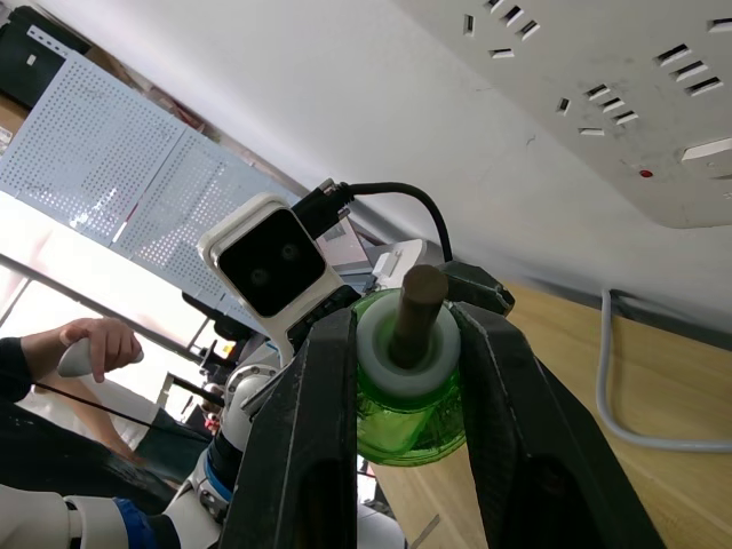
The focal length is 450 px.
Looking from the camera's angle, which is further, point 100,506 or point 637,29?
point 100,506

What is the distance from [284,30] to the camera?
14.86 inches

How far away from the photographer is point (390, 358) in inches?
3.51

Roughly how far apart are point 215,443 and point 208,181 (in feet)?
3.865

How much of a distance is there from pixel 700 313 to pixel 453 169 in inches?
10.11

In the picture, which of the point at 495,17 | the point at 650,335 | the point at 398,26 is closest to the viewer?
the point at 495,17

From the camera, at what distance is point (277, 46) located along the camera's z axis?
423 mm

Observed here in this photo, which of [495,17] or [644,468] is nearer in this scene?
[495,17]

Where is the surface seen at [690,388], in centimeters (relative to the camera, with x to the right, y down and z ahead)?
(22.9, 8.0, 31.0)

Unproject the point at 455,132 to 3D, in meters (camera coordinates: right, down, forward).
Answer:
(0.073, -0.114, 0.357)

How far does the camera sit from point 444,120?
13.80 inches

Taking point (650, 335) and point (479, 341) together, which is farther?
point (650, 335)

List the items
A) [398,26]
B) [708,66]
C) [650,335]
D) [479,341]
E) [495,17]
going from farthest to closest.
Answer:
[650,335], [398,26], [495,17], [708,66], [479,341]

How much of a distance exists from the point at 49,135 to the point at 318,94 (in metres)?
1.168

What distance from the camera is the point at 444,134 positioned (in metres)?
0.374

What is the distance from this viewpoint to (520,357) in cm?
7.5

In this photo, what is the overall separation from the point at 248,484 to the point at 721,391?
13.64 inches

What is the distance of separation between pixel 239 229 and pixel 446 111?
0.669 feet

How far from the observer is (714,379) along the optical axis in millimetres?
300

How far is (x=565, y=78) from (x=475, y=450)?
0.127m

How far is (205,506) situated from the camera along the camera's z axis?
13.53 inches

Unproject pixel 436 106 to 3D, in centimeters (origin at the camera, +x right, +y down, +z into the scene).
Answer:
(5.4, -12.8, 33.9)

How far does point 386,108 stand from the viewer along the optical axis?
1.312 ft
